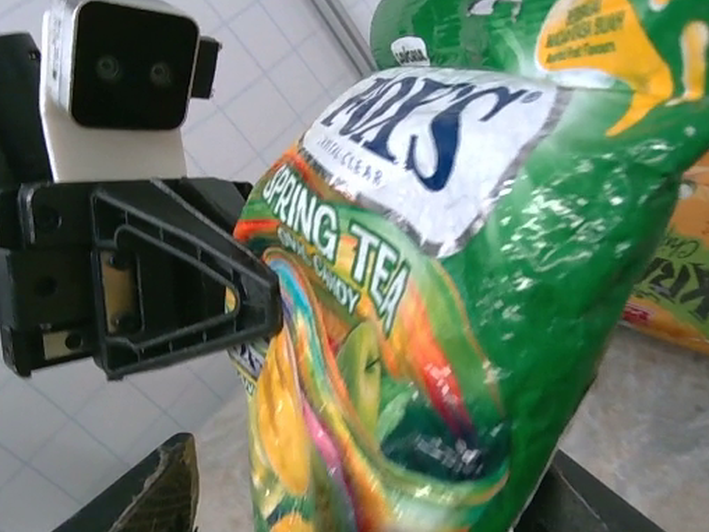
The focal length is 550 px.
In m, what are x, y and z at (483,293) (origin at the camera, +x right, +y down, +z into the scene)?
(0.016, 0.003, 0.068)

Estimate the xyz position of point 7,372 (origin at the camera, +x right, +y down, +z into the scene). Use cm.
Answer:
(-41.3, 12.6, 63.7)

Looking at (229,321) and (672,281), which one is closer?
(229,321)

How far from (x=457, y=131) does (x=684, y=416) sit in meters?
0.340

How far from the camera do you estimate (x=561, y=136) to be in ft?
0.218

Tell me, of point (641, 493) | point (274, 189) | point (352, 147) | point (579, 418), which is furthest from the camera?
point (579, 418)

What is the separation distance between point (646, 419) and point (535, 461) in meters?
0.337

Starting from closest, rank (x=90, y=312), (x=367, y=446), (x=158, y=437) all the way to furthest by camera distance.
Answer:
(x=367, y=446)
(x=90, y=312)
(x=158, y=437)

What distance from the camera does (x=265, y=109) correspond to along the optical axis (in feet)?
2.692

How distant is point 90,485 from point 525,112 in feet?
2.551

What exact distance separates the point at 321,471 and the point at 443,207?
53 millimetres

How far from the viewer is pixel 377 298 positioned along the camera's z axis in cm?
8.7

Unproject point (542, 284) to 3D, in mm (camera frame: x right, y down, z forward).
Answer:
(22, 2, 63)

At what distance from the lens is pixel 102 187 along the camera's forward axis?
174 mm

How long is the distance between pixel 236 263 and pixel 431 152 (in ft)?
0.262

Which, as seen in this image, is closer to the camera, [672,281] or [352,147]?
[352,147]

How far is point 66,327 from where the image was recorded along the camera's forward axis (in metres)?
0.189

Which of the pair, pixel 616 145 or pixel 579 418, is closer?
pixel 616 145

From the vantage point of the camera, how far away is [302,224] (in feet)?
0.391

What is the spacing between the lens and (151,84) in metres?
0.187

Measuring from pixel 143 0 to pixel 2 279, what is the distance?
0.104 m

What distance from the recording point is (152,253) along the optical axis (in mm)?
179

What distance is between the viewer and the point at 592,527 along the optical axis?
0.064 metres
